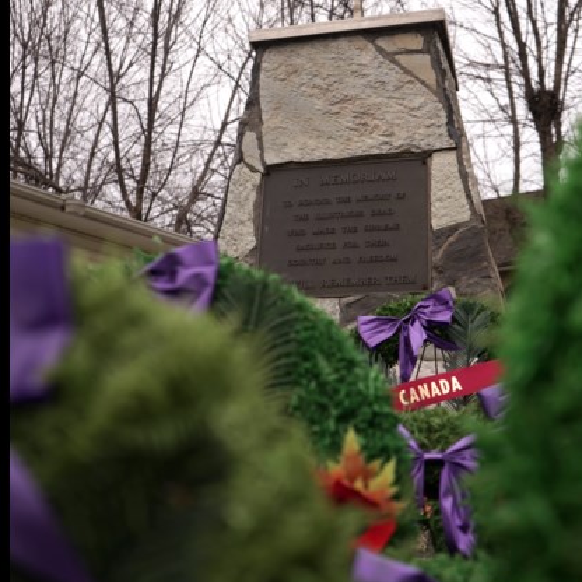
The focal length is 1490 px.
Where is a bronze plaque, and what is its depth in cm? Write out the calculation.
Pixel: (349, 227)
Endpoints: (262, 227), (430, 225)
Size in pixels = sqrt((430 - 262)^2 + (227 - 225)^2) = 168 px
Actual size: about 54.9 cm
Depth = focal length * actual size / size in pixels = 1490 * 54.9 / 168 = 486.9 cm
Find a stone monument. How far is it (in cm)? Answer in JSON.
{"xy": [357, 142], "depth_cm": 497.3}
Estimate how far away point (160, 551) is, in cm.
183.8
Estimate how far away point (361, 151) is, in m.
4.963
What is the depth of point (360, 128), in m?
4.987
